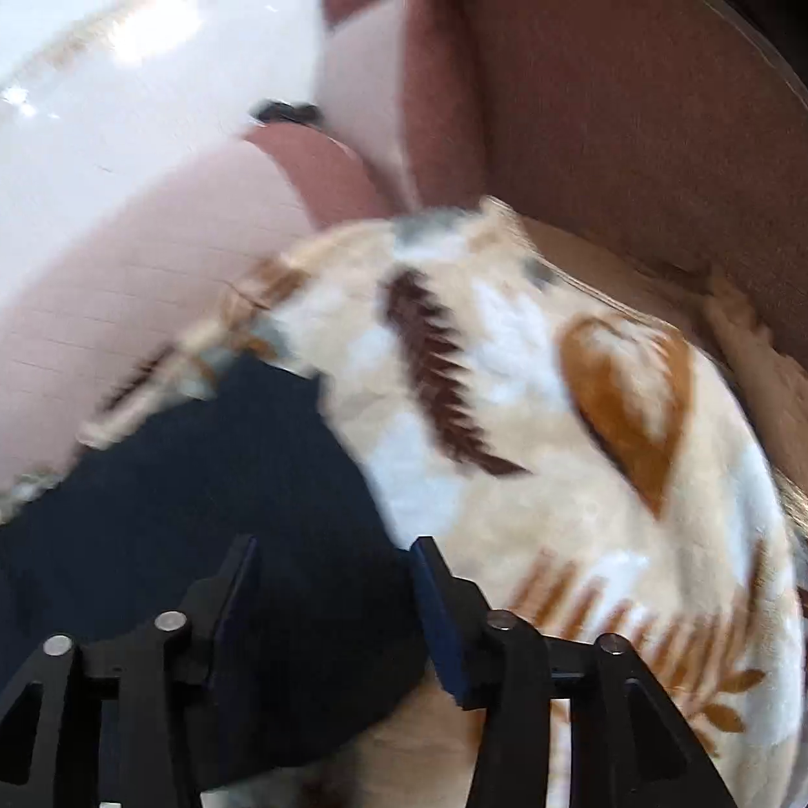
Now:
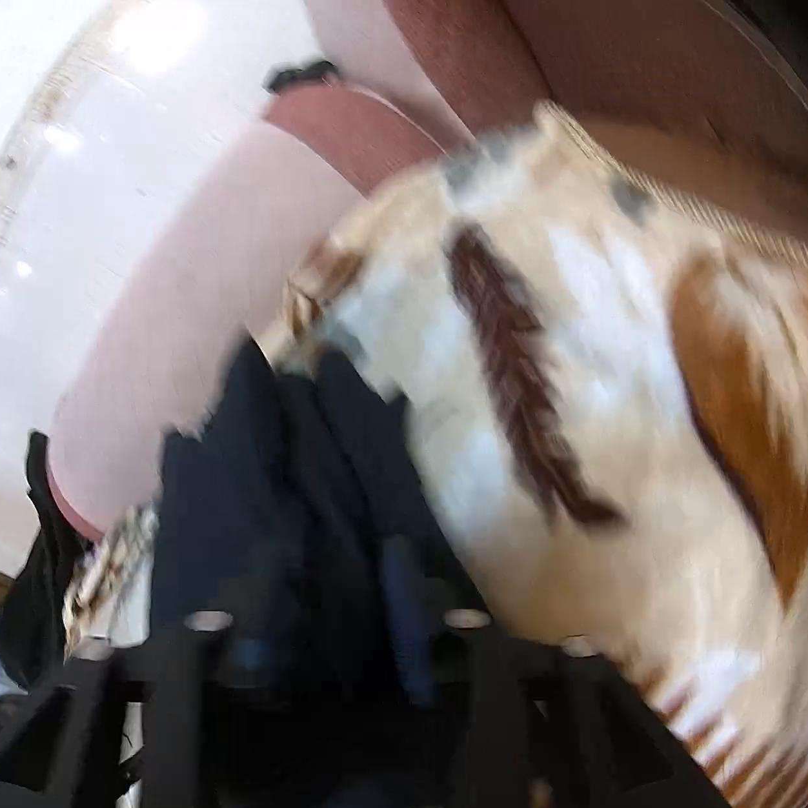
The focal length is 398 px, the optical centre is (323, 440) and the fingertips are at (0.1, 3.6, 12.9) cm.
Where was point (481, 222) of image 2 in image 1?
[419, 269]
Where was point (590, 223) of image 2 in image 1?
[506, 284]
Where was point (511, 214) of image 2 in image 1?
[446, 267]
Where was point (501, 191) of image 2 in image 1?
[440, 249]
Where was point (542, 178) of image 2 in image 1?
[476, 247]
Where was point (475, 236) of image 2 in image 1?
[413, 278]
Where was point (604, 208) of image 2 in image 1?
[519, 276]
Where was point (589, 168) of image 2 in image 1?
[513, 248]
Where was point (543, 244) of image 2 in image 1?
[468, 292]
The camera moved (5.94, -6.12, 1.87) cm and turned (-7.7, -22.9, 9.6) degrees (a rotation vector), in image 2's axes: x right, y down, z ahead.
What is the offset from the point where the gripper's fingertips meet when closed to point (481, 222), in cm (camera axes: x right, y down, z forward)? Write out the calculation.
In image 1: (419, 269)
Lens distortion: too large to triangulate
Estimated depth ≈ 21.7 cm
Right of the camera ≈ 10.3 cm
Down from the camera ≈ -14.2 cm
Offset = (right, down, depth) − fingertips = (10.3, -14.2, 21.7) − (0.1, 3.6, 12.9) = (10.2, -17.8, 8.8) cm
Between the fingers? no
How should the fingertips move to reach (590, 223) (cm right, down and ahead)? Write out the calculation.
In image 1: (506, 284)
Lens distortion: too large to triangulate
Estimated depth ≈ 15.4 cm
Right of the camera ≈ 14.4 cm
Down from the camera ≈ -11.7 cm
Offset = (right, down, depth) − fingertips = (14.4, -11.7, 15.4) − (0.1, 3.6, 12.9) = (14.3, -15.3, 2.5) cm
Between the fingers? no
